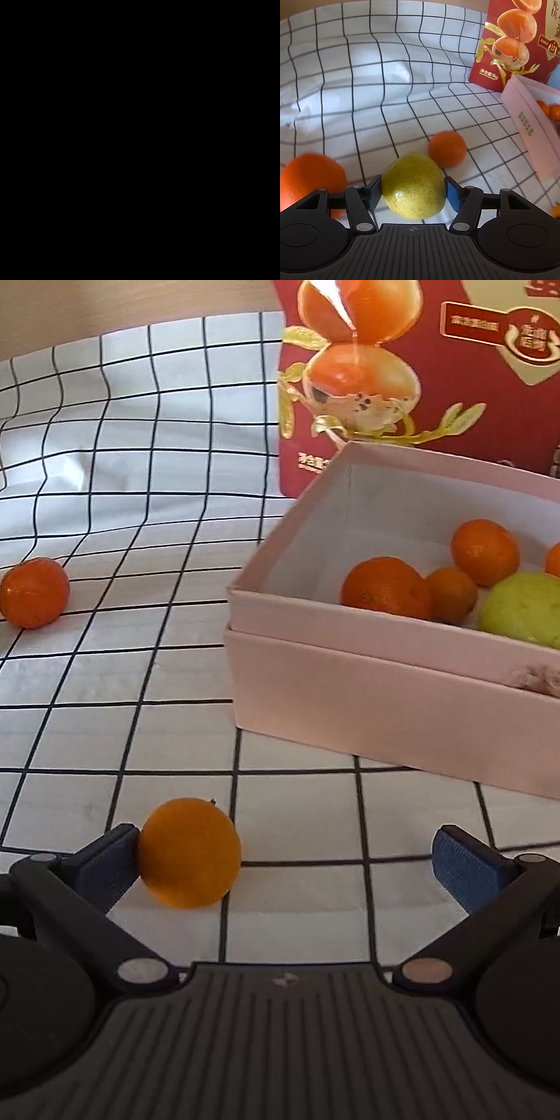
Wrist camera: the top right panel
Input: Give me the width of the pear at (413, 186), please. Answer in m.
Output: 0.052 m
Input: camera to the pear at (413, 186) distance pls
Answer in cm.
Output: 11.5 cm
